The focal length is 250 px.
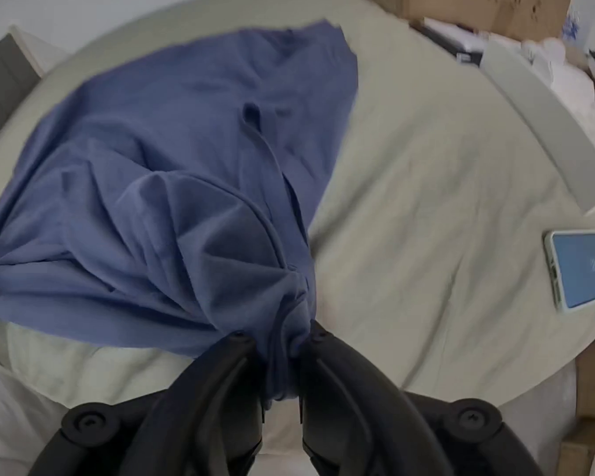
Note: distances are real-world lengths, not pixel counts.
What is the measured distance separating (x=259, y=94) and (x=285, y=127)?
54 millimetres

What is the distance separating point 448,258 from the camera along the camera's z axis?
0.532ft

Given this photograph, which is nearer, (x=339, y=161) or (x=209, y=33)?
(x=339, y=161)

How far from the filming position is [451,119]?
21.9 centimetres

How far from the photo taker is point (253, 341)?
0.09 m

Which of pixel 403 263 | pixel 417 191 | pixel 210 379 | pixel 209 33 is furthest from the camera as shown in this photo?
pixel 209 33

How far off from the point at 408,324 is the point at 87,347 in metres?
0.24

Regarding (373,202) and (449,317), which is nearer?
(449,317)

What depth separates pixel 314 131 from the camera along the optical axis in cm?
20.2

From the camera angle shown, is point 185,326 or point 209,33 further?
point 209,33

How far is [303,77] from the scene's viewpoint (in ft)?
0.74

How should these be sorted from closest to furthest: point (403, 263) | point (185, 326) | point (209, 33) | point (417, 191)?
point (185, 326) → point (403, 263) → point (417, 191) → point (209, 33)

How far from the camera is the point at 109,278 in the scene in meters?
0.14

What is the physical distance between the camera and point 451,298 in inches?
5.93

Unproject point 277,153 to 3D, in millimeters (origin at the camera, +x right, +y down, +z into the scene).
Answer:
(-15, -65, 186)

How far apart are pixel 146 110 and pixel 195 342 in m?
0.23

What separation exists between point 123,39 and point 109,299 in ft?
2.66

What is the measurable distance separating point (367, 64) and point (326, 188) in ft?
0.69

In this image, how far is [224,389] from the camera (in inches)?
2.47

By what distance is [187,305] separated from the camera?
13.2 cm

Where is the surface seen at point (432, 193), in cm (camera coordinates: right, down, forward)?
(11.0, -3.4, 18.4)

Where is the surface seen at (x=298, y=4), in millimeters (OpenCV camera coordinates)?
(13, -525, 400)

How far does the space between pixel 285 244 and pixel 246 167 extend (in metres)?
0.07
